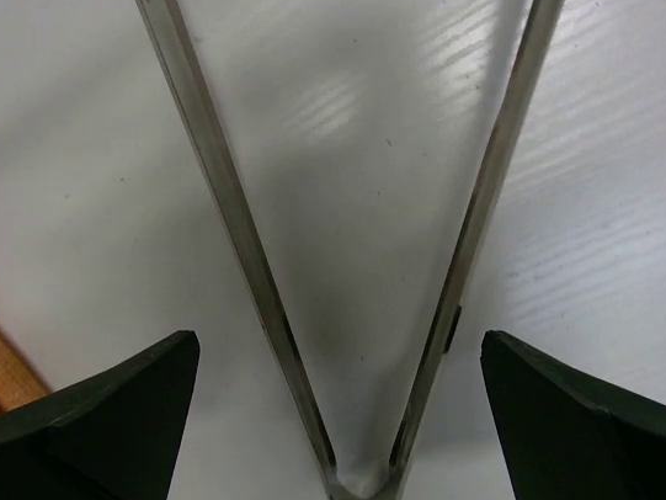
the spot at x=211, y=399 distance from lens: 0.178 m
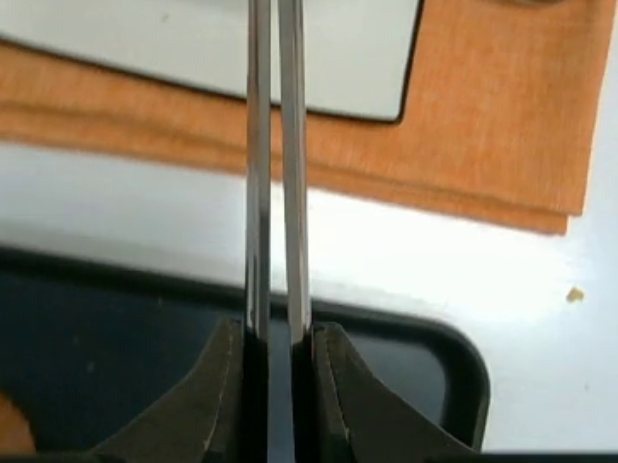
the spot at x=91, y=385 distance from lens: 0.348 m
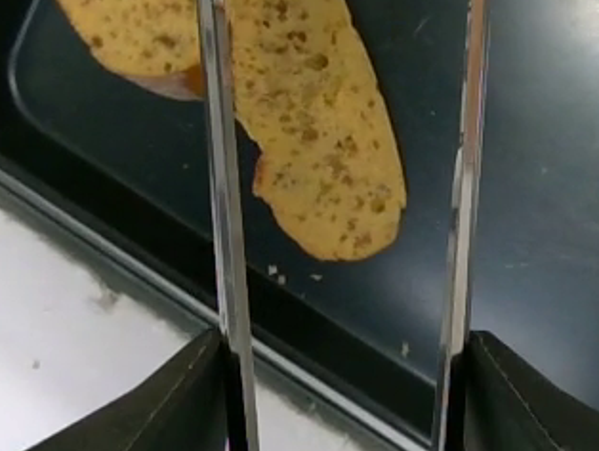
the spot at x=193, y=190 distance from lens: 0.319 m
